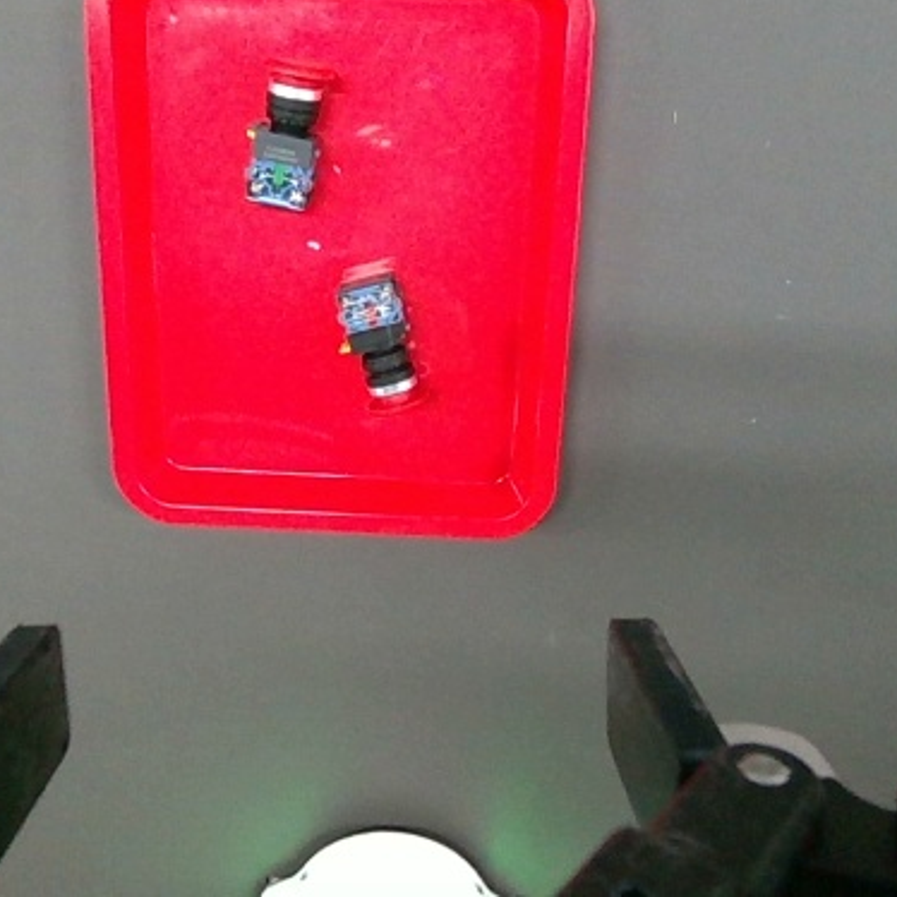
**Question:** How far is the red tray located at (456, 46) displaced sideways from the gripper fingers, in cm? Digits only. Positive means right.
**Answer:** 4.1

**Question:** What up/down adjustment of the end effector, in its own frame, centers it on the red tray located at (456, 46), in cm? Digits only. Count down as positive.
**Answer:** -18.7

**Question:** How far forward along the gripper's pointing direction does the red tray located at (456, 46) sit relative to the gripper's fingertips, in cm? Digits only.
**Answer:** 35.9

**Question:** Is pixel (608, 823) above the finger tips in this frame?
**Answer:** no

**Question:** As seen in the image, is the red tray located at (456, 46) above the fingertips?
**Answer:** yes

